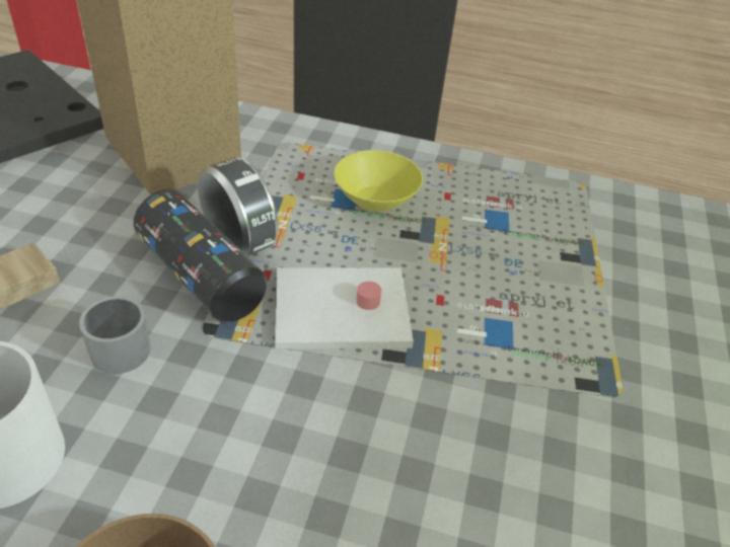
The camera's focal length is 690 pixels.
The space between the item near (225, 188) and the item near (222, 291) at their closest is 0.004 m.
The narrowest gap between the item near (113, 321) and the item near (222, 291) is 0.043 m.
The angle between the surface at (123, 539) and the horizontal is 90°.
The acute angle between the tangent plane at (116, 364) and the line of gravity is 2°.
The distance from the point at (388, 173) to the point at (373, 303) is 0.191 m.
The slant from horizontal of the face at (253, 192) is 39°.
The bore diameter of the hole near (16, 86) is 0.024 m.
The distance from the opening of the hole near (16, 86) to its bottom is 0.007 m.
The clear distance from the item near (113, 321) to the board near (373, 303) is 0.096 m.
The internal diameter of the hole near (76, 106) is 0.021 m.
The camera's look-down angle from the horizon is 43°.
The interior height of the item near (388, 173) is 0.029 m.
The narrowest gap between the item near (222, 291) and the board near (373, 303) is 0.011 m.
